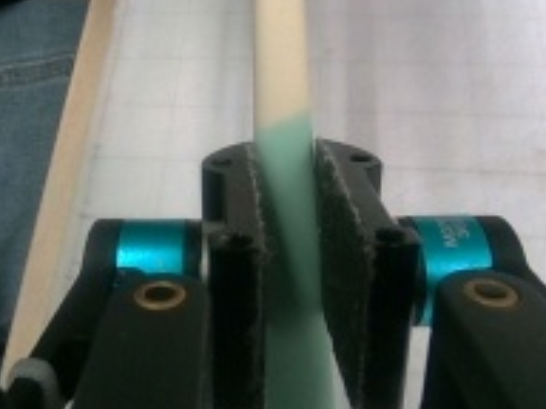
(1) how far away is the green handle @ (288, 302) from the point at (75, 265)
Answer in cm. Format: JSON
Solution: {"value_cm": 10.8}
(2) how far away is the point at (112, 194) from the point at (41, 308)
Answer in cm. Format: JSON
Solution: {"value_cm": 3.9}
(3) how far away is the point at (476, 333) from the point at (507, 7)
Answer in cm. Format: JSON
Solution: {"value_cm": 17.9}
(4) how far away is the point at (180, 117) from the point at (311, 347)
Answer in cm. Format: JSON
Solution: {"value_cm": 12.7}
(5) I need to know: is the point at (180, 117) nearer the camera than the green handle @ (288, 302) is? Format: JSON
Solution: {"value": false}
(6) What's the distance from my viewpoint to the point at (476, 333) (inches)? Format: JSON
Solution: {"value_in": 2.5}
